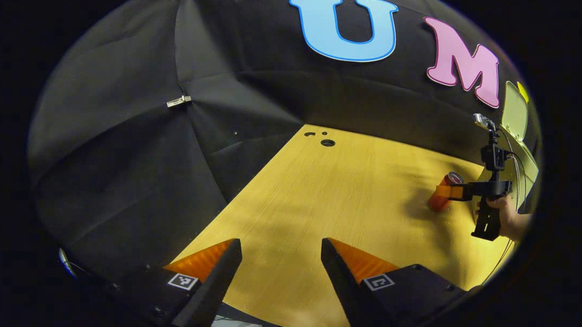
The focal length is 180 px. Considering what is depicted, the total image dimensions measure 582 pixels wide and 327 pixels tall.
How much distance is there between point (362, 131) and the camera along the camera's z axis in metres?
0.656

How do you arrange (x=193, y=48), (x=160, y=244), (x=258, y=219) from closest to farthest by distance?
(x=258, y=219) < (x=193, y=48) < (x=160, y=244)

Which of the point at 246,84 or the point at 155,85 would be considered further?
the point at 246,84

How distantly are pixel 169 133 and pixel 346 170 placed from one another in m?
0.623

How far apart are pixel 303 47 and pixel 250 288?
0.723m

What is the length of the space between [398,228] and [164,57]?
91.7 centimetres

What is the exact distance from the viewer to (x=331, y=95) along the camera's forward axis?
0.573 meters

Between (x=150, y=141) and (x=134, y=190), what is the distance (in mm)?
204

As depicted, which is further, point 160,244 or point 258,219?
point 160,244

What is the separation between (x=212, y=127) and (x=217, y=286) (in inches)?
27.03

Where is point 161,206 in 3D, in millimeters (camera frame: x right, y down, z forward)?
(-502, 189, 511)

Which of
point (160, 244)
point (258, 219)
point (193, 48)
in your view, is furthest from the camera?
point (160, 244)

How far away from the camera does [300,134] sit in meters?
0.721

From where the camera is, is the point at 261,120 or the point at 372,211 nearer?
the point at 372,211

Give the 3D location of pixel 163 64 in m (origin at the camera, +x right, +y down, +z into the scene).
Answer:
(-0.436, -0.400, 0.379)

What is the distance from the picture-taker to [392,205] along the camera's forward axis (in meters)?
0.378

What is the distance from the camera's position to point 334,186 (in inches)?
17.71

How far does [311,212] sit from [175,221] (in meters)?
0.593

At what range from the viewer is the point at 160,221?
0.506 metres

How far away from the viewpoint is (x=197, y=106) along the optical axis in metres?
0.564

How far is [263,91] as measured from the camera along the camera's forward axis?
639 mm

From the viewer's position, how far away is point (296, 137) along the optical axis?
0.696 m

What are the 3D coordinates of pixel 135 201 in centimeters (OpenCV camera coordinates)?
(-54.6, 15.4, 40.7)
